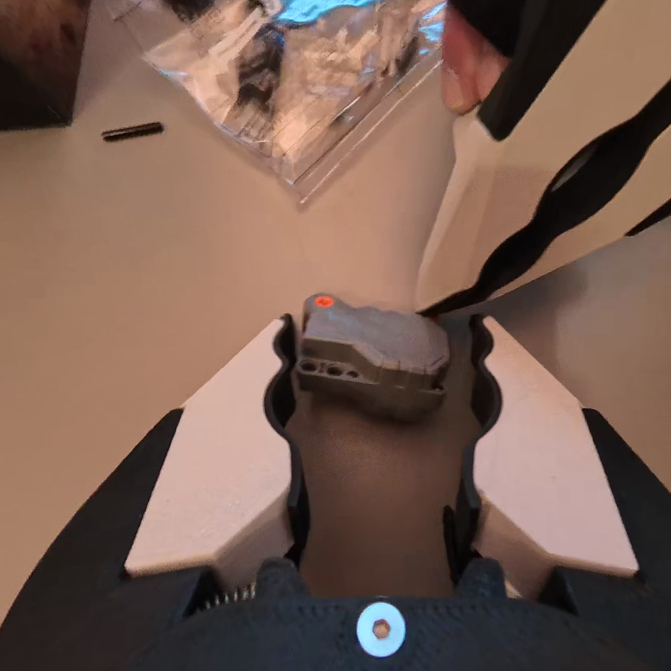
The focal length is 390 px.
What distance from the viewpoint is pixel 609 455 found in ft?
0.229

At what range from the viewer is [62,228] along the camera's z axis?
0.578 feet

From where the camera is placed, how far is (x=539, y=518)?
0.060m

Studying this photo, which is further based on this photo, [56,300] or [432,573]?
[56,300]

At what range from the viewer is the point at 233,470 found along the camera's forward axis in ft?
0.252

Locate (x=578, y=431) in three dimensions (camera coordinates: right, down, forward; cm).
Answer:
(5.3, 2.1, 7.6)

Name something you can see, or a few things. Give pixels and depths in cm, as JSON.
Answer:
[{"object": "grey motor block", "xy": [372, 361], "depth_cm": 11.7}]

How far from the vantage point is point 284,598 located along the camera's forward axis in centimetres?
5.4

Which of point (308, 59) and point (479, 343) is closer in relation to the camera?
point (479, 343)

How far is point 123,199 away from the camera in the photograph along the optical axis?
0.584 feet

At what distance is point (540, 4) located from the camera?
0.238ft

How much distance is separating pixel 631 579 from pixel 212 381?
9.5cm

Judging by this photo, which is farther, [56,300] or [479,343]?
[56,300]

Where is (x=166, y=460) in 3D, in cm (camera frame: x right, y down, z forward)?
(-3.2, 2.5, 8.1)

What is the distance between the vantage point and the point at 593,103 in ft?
0.272

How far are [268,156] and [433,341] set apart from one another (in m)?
0.109

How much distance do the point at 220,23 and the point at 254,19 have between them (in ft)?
0.047

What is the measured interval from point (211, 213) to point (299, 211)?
36mm
